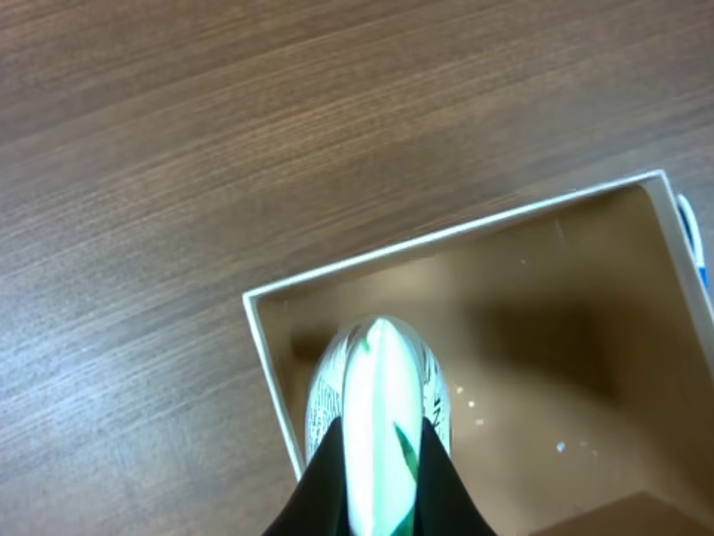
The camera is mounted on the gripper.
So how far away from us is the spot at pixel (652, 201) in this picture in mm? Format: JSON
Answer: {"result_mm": 204}
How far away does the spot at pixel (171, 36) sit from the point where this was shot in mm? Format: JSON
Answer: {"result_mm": 305}
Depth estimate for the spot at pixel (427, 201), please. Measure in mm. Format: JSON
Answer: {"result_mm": 299}
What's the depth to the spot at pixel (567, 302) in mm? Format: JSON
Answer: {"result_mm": 294}
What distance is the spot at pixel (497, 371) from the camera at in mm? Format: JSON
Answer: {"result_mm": 291}
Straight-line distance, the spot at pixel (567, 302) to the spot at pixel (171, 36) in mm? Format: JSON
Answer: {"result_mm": 297}
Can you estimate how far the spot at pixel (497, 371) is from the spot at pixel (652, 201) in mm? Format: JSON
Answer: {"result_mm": 134}
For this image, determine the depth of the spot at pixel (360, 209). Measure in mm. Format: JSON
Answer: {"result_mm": 298}
